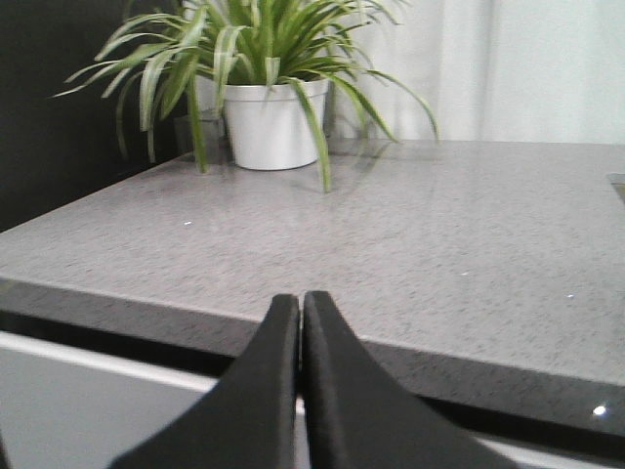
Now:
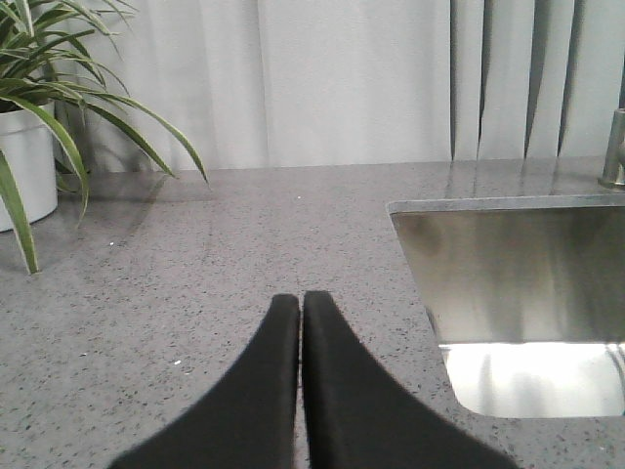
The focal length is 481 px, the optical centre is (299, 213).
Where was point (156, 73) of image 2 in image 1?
[394, 57]
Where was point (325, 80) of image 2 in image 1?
[548, 64]
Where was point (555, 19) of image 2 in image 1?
out of view
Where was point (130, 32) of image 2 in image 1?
[378, 23]
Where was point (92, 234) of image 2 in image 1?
[353, 176]
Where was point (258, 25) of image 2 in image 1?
[491, 16]
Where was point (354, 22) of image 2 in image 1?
[583, 13]
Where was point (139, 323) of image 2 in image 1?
[417, 226]
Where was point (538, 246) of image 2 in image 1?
out of view
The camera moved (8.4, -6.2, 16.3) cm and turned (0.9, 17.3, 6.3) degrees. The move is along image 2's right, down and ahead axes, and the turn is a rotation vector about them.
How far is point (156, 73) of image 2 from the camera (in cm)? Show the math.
Same point in image 1: (394, 57)
Lens distortion: small
With the camera's turn undone = (394, 57) rotated by (-0.9, -17.3, -6.3) degrees = (230, 65)
Shift in x = 230 − 156 = 74 px
Pixels from centre = 230 − 299 = -69 px
Depth = (focal length × move right − pixels from centre × move ahead) / shift = (481 × 8.4 − (-69) × 16.3) / 74 = (4040.4 − (-1124.7)) / 74 = 5165.1 / 74 = 69.8 cm
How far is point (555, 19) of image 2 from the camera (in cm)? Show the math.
Same point in image 1: out of view, so can't triangulate
Depth ≈ 65.6 cm
